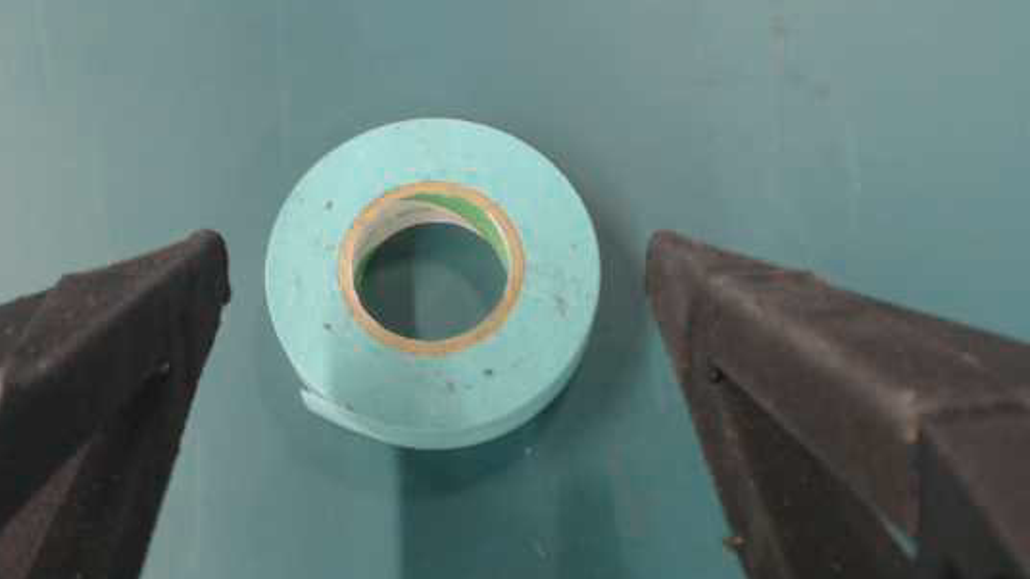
From where the picture was taken, the teal tape roll @ (456, 391) is about 7 inches away.
To grasp the teal tape roll @ (456, 391), the gripper must open about 2 inches.
